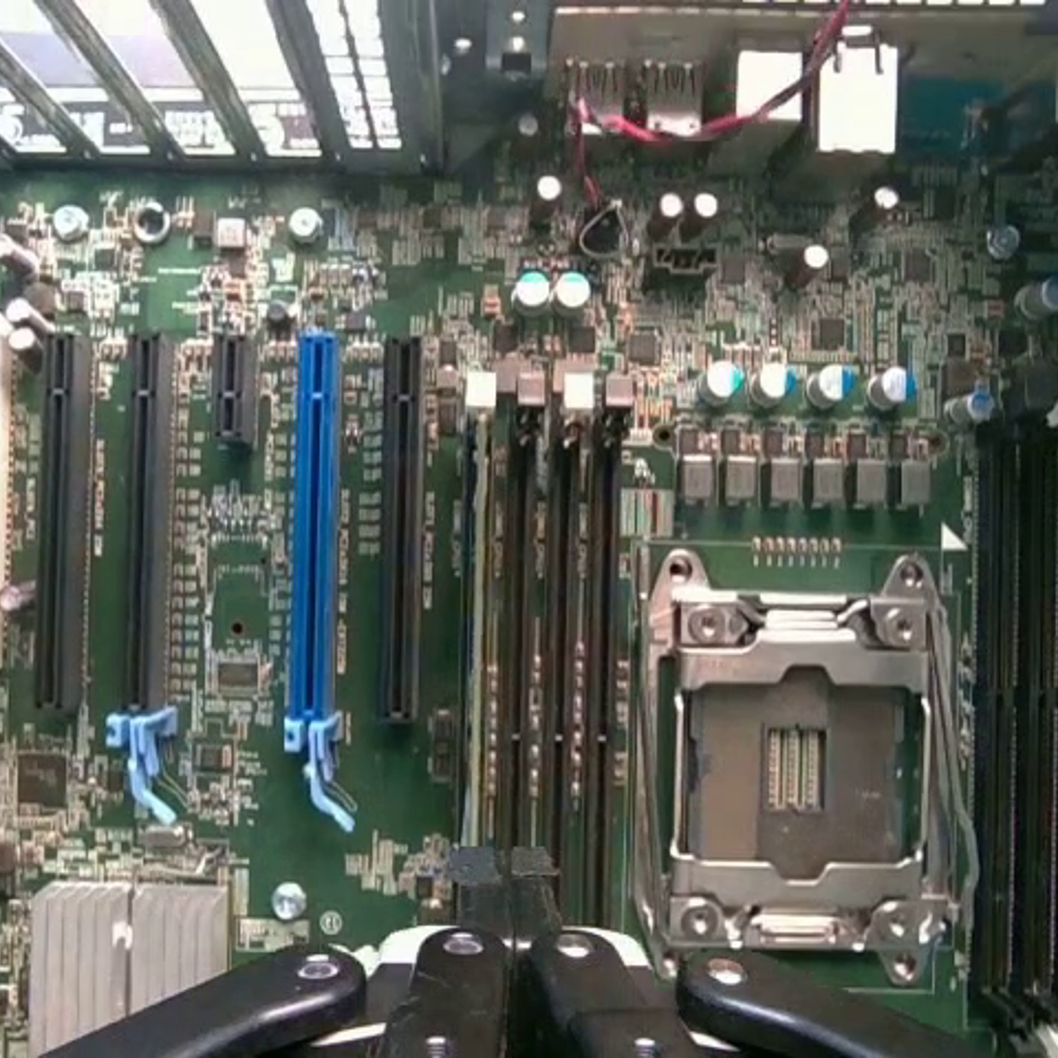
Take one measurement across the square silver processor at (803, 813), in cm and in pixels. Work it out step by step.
Actual size ~ 8.3 cm
Edge pixels: (798, 947), (812, 597)
Size in pixels = sqrt((812 - 798)**2 + (947 - 597)**2) = 350 px
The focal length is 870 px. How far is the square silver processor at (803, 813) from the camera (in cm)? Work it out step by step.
Distance = focal length * actual size / size in pixels = 870 * 8.3 / 350 = 20.6 cm
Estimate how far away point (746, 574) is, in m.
0.210
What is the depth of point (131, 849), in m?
0.211
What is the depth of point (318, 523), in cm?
20.4
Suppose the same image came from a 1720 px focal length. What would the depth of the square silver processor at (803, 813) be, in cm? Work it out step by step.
Distance = focal length * actual size / size in pixels = 1720 * 8.3 / 350 = 40.8 cm
